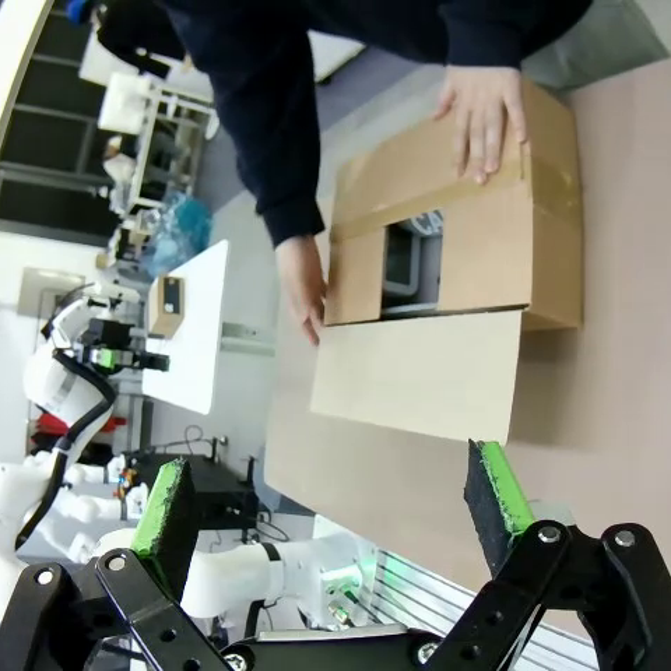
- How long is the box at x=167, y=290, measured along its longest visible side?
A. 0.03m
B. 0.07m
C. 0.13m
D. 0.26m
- D.
